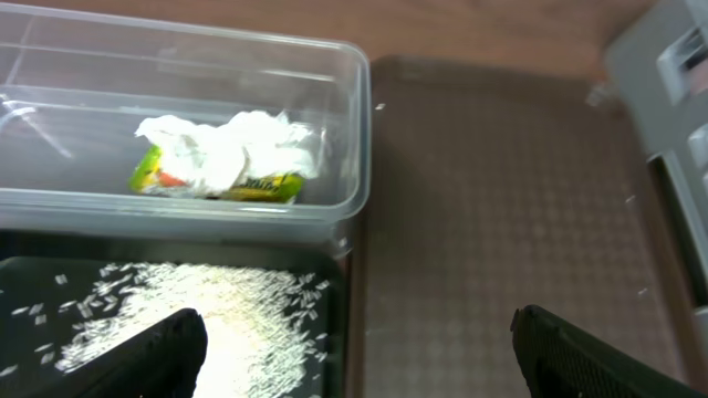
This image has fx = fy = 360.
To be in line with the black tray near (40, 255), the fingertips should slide 23.7 centimetres left.
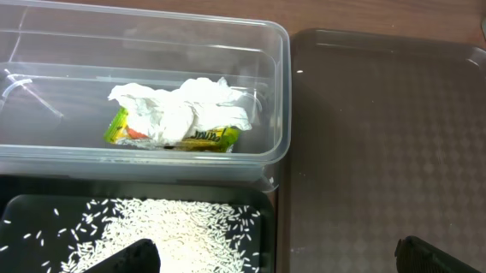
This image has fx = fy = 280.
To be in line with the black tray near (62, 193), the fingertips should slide 21.0 centimetres left.
